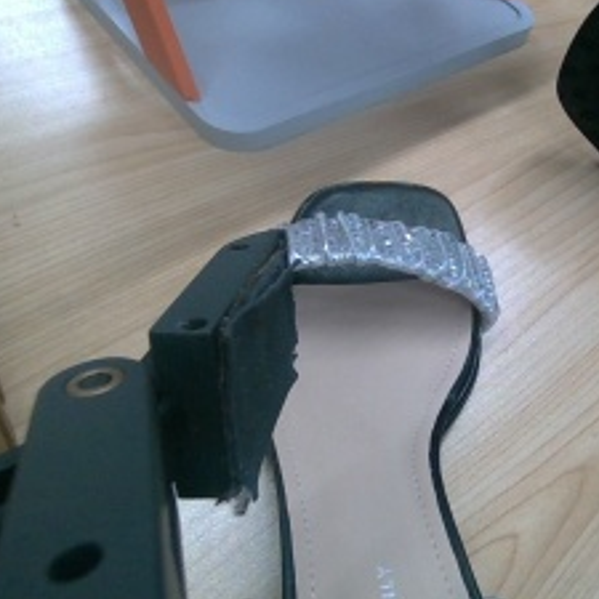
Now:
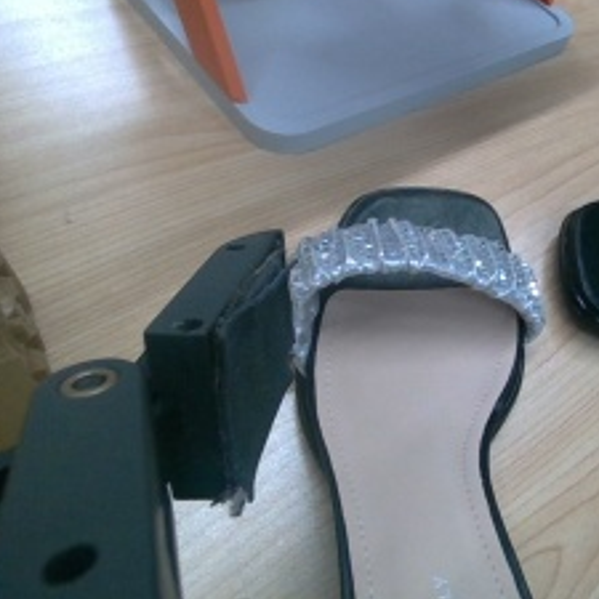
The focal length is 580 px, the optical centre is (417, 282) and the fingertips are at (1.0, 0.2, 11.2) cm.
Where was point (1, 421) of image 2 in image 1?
out of view
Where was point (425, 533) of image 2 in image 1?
[370, 525]
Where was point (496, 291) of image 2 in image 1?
[446, 281]
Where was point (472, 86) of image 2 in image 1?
[432, 80]
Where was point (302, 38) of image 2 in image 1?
[258, 36]
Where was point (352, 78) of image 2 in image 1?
[309, 75]
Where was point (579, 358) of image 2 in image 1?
[537, 346]
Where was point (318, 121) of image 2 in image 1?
[273, 118]
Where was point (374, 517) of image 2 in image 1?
[318, 510]
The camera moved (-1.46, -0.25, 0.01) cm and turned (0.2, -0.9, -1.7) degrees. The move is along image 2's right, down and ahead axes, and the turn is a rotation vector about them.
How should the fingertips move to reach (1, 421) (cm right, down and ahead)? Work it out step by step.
In image 1: out of view, so can't triangulate
Estimated depth ≈ 11.8 cm
Right of the camera ≈ -8.6 cm
Down from the camera ≈ 2.9 cm
From the fingertips = (right, down, depth) - fingertips = (-8.6, 2.9, 11.8) - (1.0, 0.2, 11.2) = (-9.6, 2.7, 0.6) cm
Between the fingers? no
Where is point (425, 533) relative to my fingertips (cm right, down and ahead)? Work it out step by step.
In image 1: (370, 525)
Lens distortion: small
Without the rotation = (370, 525) rotated by (-0.2, 0.9, 1.7) degrees = (372, 526)
Disparity in x = 372 - 425 = -53 px
Pixels from centre = 372 - 417 = -45 px
Depth = (focal length * move right - pixels from centre * move ahead) / disparity = (580 * (-1.46) - (-45) * 0.01) / (-53) = (-846.8 - (-0.45)) / (-53) = -846.35 / (-53) = 16.0 cm
Right of the camera = (x - centre x) * depth / focal length = (425 - 417) * 16.0 / 580 = 0.2 cm
Down from the camera = (y - centre y) * depth / focal length = (533 - 282) * 16.0 / 580 = 6.9 cm
From the fingertips = (right, down, depth) - fingertips = (0.2, 6.9, 16.0) - (1.0, 0.2, 11.2) = (-0.8, 6.7, 4.8) cm
Between the fingers? no
